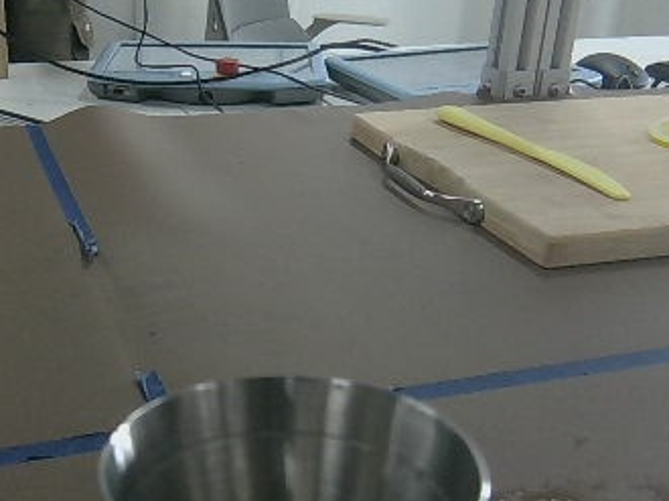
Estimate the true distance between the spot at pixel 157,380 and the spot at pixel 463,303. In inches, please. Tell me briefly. Roughly 6.1 inches in a straight line.
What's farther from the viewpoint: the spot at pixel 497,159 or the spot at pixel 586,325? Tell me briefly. The spot at pixel 497,159, I'd say.
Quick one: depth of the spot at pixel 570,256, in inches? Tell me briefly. 19.0 inches from the camera.
